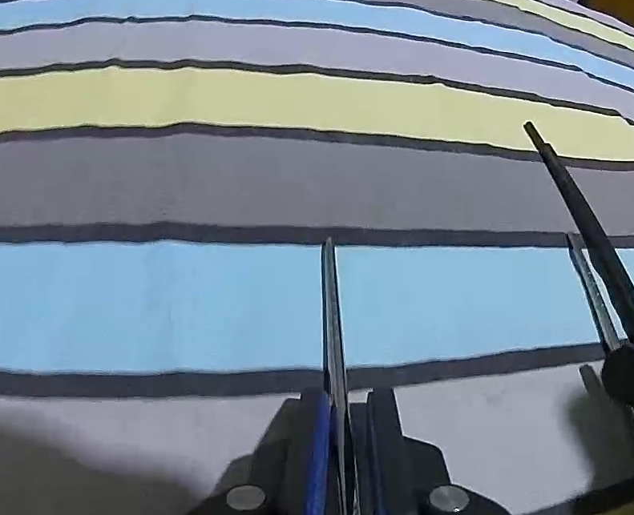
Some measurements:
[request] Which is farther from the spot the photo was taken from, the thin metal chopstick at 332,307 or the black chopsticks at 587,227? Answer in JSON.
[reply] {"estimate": "black chopsticks"}
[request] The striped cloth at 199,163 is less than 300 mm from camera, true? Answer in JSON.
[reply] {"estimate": true}
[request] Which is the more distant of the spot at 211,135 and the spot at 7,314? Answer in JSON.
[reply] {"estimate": "spot at 211,135"}
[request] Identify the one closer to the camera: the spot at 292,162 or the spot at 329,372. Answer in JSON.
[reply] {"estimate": "spot at 329,372"}
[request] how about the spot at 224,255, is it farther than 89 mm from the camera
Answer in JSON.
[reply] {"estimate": true}
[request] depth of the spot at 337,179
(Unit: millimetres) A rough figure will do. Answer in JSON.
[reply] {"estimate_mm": 183}
